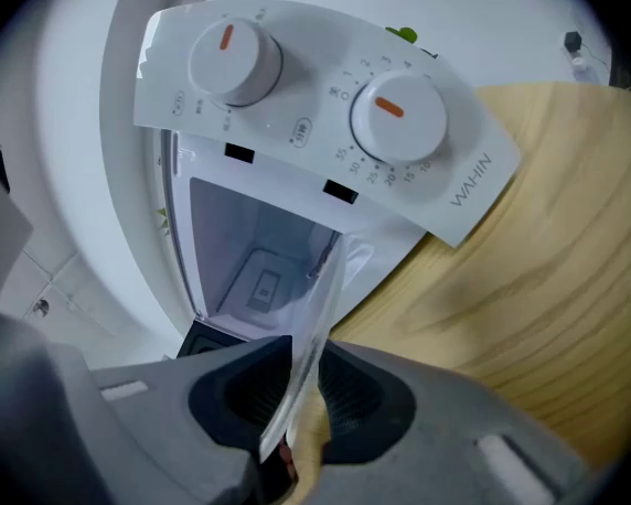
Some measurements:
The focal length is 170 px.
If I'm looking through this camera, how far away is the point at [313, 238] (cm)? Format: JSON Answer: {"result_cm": 45.9}
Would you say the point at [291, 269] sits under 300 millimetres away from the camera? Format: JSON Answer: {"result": false}
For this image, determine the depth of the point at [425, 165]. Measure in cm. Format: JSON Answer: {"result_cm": 7.1}
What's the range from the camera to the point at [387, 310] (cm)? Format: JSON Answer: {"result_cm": 16.9}
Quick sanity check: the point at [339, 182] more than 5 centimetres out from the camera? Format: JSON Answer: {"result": true}
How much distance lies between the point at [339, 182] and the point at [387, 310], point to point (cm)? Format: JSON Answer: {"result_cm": 14.7}
